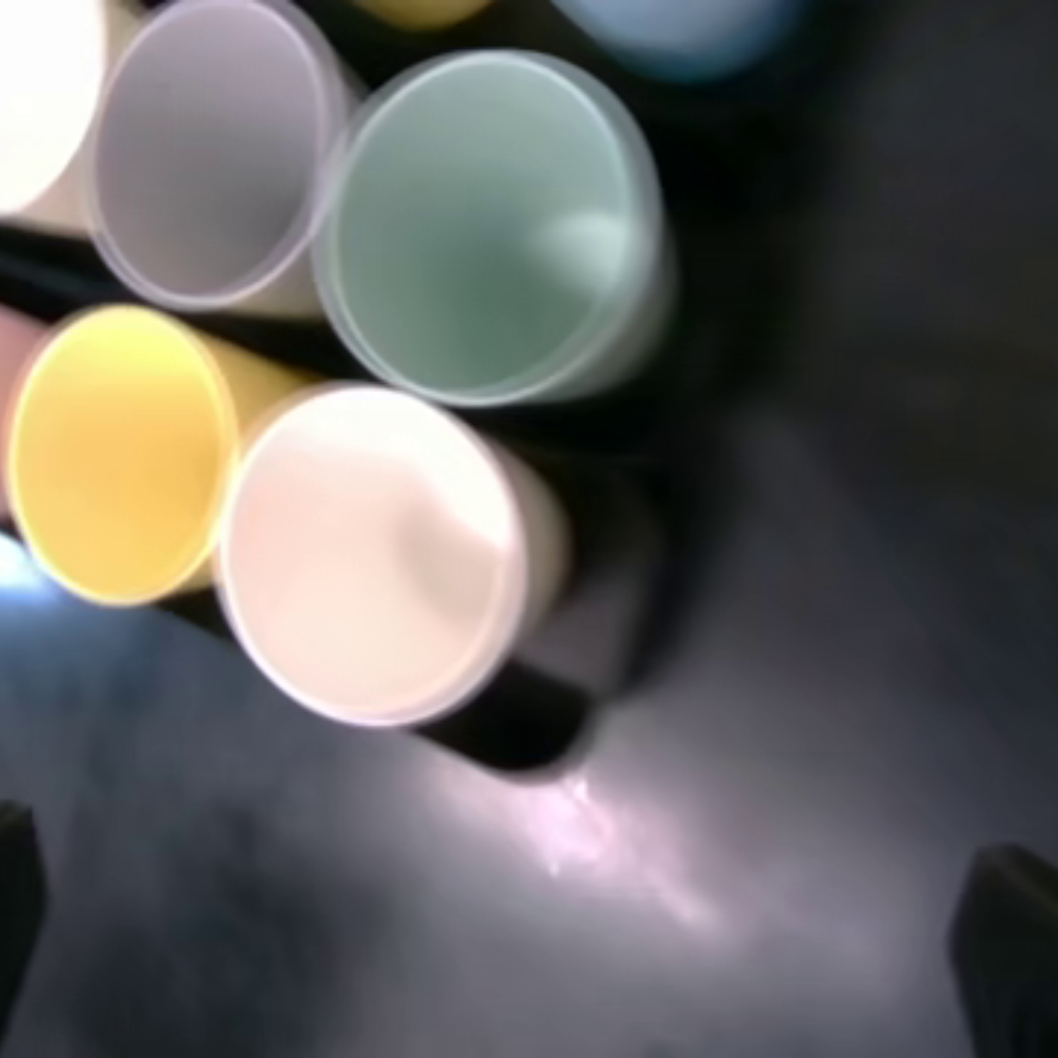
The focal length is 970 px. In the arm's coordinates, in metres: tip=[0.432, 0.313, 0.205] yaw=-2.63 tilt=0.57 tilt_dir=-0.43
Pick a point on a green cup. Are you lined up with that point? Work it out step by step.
Green cup: pixel (489, 218)
Going straight down, the gripper lands at: (737, 626)
Gap right in the image ≈ -0.054 m
Gap up in the image ≈ 0.102 m
Image right, in the arm's axes = (cos(yaw), sin(yaw)) = (cos(-2.63), sin(-2.63)) = (-0.872, -0.490)
Image up, in the arm's axes = (-sin(yaw), cos(yaw)) = (0.490, -0.872)
Move = gap right · image right + gap up · image up = -0.054 · (-0.872, -0.490) + 0.102 · (0.490, -0.872) = (0.097, -0.062) m
New position = tip + move = (0.432, 0.313) + (0.097, -0.062) = (0.529, 0.251) m
Length of the move = √(0.097² + (-0.062)²) = 0.115 m
Lined up (within 0.02 m)? 0.115 ≥ 0.02, so no
